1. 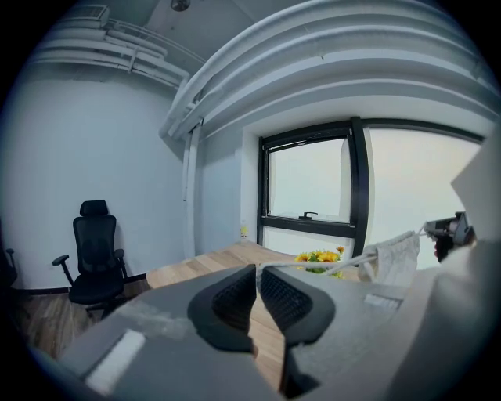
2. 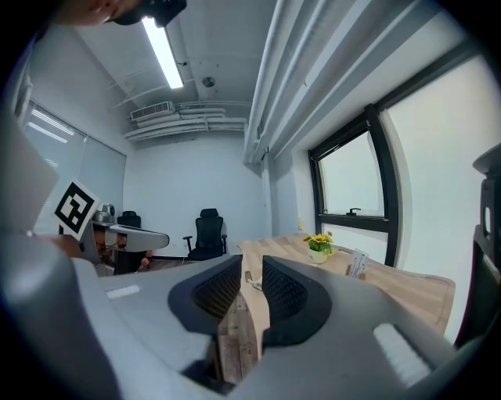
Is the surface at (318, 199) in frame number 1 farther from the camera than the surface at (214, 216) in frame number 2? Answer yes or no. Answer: no
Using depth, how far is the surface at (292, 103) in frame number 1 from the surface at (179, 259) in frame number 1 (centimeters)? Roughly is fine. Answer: approximately 229 cm
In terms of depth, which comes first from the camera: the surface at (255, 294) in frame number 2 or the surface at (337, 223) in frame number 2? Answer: the surface at (255, 294) in frame number 2
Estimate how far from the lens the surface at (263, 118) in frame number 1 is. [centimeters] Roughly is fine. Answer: approximately 85 cm
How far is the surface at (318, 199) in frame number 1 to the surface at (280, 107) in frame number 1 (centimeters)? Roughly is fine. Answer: approximately 81 cm
